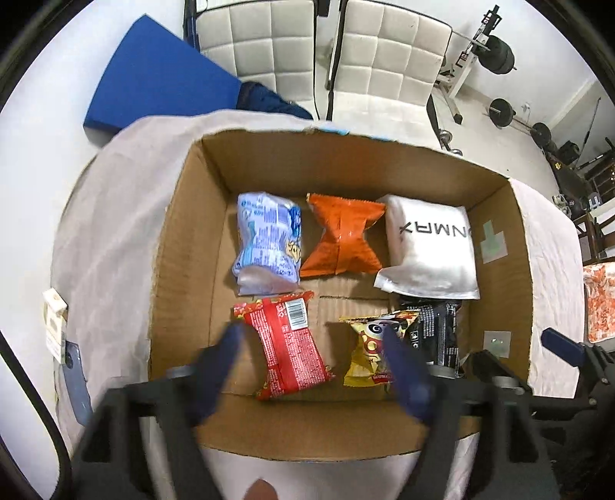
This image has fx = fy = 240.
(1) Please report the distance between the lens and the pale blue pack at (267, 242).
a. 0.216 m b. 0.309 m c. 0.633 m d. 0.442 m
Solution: a
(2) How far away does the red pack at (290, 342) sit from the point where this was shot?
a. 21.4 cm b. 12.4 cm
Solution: a
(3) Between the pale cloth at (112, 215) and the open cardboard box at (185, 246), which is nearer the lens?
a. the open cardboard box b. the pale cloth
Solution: a
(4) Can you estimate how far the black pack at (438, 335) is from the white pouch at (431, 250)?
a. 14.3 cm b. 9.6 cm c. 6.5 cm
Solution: b
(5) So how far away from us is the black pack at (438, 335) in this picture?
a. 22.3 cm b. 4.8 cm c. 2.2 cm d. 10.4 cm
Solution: a
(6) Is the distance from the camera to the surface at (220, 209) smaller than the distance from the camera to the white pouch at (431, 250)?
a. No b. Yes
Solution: a
